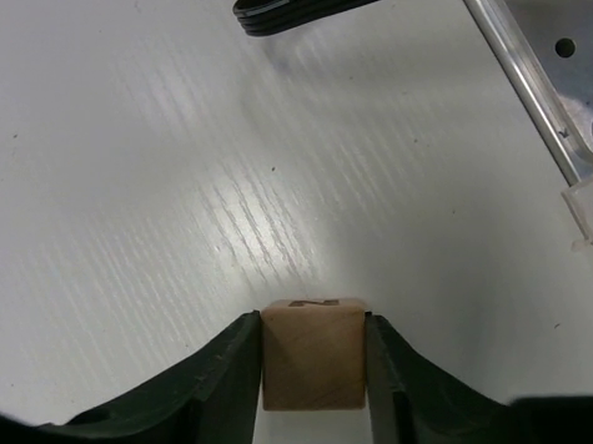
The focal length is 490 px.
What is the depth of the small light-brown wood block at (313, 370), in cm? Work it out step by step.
Actual span ≈ 3.2 cm
Edges: (313, 301), (313, 409)
Apparent span = 409 - 301 = 108 px
Distance = focal length × actual span / apparent span = 490 × 3.2 / 108 = 14.5 cm
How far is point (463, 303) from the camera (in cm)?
16.5
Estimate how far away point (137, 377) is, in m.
0.167
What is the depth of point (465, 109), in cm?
16.4
